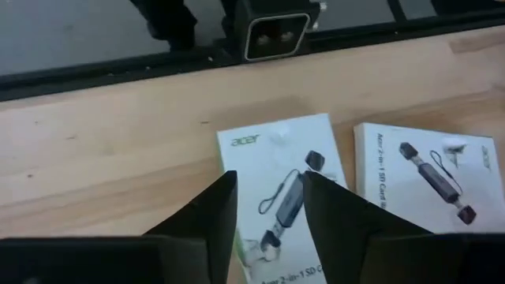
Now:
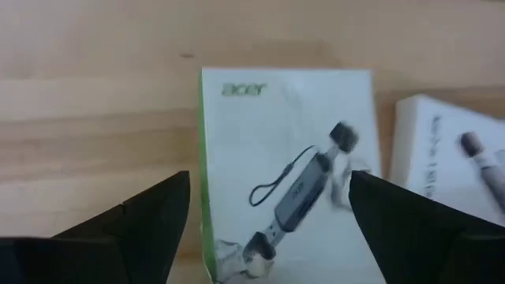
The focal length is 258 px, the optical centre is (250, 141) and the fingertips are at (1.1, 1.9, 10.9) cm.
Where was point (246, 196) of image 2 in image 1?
[256, 208]
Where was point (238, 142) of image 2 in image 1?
[246, 174]
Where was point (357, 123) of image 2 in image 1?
[323, 149]
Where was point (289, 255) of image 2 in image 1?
[289, 243]
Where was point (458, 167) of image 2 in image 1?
[401, 167]
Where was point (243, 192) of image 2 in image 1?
[254, 205]
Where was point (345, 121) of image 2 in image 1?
[313, 149]
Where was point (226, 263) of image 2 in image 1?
[250, 253]
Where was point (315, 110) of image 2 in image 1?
[293, 145]
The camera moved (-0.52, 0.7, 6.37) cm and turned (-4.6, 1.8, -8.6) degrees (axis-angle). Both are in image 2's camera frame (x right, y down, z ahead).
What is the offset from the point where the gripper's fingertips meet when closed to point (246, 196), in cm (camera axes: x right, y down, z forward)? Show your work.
Same point in image 1: (256, 208)
Lens distortion: small
Without the rotation = (256, 208) rotated by (4.6, -1.8, 8.6) degrees = (240, 186)
Parallax in y = 186 - 196 = -10 px
Pixels from centre = 186 - 141 = 45 px
Depth = (focal length * move down - pixels from centre * move ahead) / parallax = (258 * 0.7 - 45 * 6.37) / (-10) = (180.6 - 286.65) / (-10) = -106.05 / (-10) = 10.6 cm
Right of the camera = (x - centre x) * depth / focal length = (246 - 250) * 10.6 / 258 = -0.2 cm
Down from the camera = (y - centre y) * depth / focal length = (196 - 141) * 10.6 / 258 = 2.3 cm
From the fingertips = (right, down, depth) - fingertips = (-0.2, 2.3, 10.6) - (1.1, 1.9, 10.9) = (-1.3, 0.4, -0.3) cm
If I closed now, would that point be between the fingertips? yes
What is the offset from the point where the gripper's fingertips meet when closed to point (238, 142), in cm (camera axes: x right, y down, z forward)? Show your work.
Same point in image 1: (246, 174)
Lens distortion: small
Without the rotation = (246, 174) rotated by (4.6, -1.8, 8.6) degrees = (235, 152)
Parallax in y = 152 - 142 = 10 px
Pixels from centre = 152 - 141 = 11 px
Depth = (focal length * move down - pixels from centre * move ahead) / parallax = (258 * 0.7 - 11 * 6.37) / 10 = (180.6 - 70.07) / 10 = 110.53 / 10 = 11.1 cm
Right of the camera = (x - centre x) * depth / focal length = (238 - 250) * 11.1 / 258 = -0.5 cm
Down from the camera = (y - centre y) * depth / focal length = (142 - 141) * 11.1 / 258 = 0.0 cm
From the fingertips = (right, down, depth) - fingertips = (-0.5, 0.0, 11.1) - (1.1, 1.9, 10.9) = (-1.6, -1.9, 0.2) cm
If I closed now, would that point be between the fingertips? maybe
